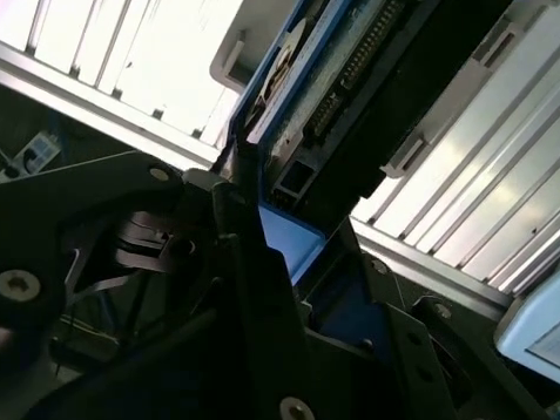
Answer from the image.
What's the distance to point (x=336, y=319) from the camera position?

11.8 cm

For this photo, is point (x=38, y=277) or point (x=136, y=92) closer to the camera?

point (x=38, y=277)

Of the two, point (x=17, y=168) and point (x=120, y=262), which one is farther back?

point (x=17, y=168)

